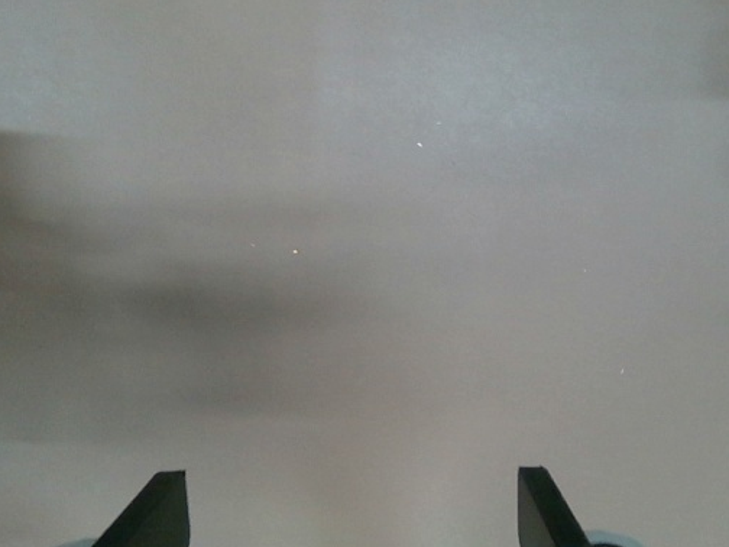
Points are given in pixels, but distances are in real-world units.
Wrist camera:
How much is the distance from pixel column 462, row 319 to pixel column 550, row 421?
164 millimeters
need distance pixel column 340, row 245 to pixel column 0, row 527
548 millimeters
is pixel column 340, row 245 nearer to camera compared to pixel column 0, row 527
yes
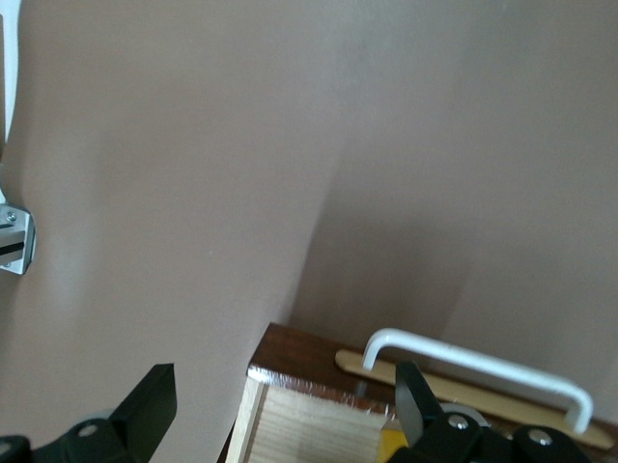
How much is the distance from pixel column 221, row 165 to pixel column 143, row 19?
167 millimeters
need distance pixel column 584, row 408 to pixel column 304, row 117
340 millimeters
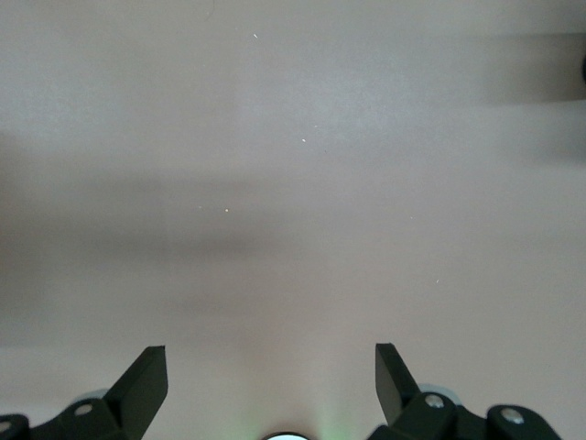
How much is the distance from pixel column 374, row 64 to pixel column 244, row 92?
204 millimeters
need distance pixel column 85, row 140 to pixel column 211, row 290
320 millimeters
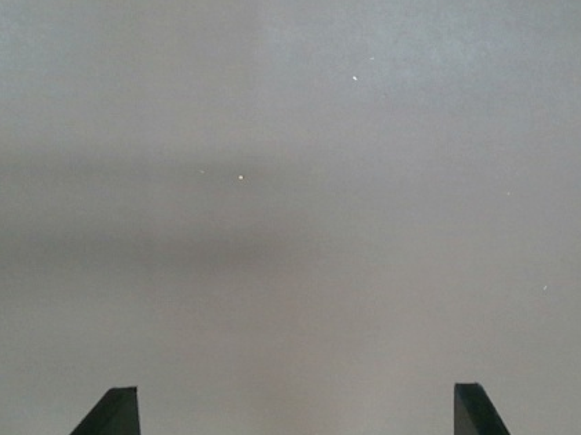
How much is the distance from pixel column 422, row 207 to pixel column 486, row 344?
194 millimeters
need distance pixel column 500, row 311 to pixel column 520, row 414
148 millimeters
